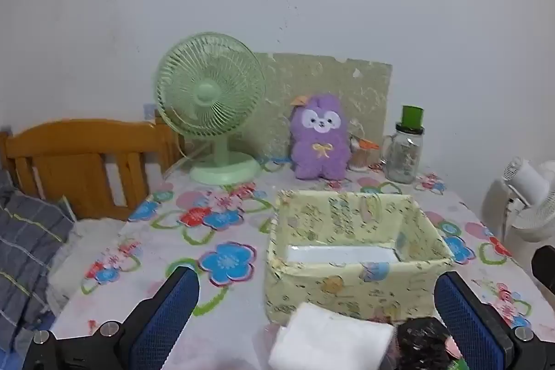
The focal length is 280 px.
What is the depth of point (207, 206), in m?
0.514
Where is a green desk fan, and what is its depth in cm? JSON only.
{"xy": [209, 77], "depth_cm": 46.0}
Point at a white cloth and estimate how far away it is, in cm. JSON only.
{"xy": [329, 351], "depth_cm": 19.9}
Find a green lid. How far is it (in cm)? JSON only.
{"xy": [410, 112], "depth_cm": 61.5}
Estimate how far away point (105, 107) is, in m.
0.657
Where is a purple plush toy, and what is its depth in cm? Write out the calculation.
Pixel: (321, 150)
Opposite edges: (292, 138), (348, 136)
Apparent span = √((348 - 292)² + (138 - 136)²) = 56 px
True span ≈ 13.3 cm
Depth = focal length · true span / apparent span = 280 · 13.3 / 56 = 66.5 cm
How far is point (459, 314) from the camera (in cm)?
8.4
